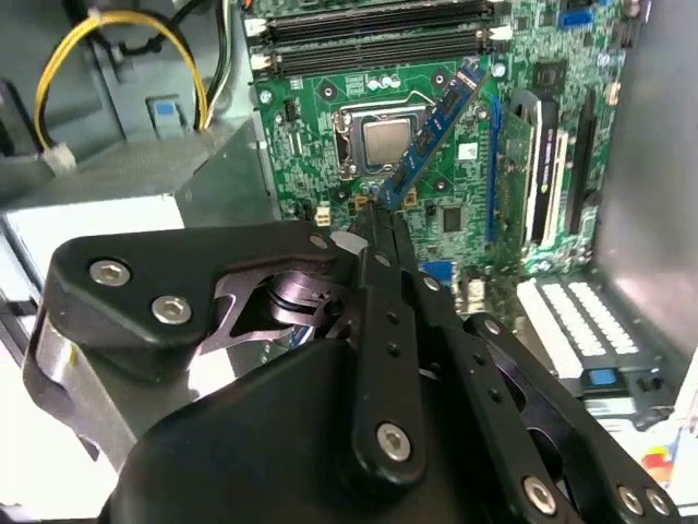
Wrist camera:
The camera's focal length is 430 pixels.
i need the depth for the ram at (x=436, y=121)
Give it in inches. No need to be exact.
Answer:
7
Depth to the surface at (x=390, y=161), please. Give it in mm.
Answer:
311
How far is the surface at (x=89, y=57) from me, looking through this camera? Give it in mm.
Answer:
290
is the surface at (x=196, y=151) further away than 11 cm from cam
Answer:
Yep
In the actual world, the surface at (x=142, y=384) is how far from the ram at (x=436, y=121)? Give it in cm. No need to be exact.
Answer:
15
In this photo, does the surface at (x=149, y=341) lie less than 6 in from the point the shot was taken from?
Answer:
Yep
